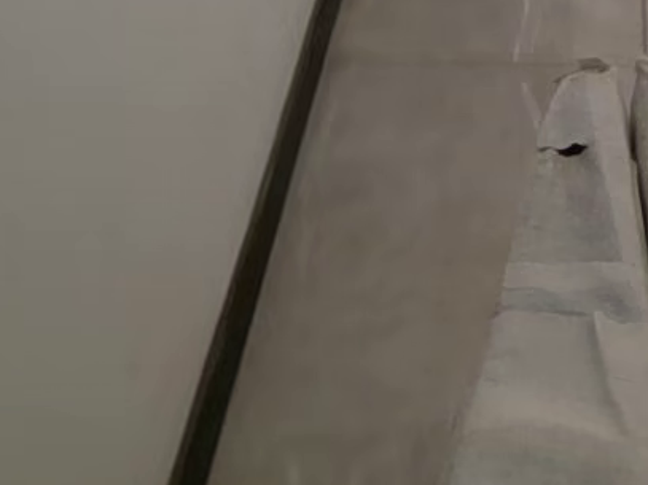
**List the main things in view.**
Pale wall, dark strip, grey-brown floor, wrinkled pale material

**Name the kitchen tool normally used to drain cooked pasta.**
A colander

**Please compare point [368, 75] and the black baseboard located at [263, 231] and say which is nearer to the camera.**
black baseboard located at [263, 231]

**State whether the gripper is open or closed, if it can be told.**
Can't tell; no gripper is clearly visible.

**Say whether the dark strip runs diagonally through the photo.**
Yes, it does.

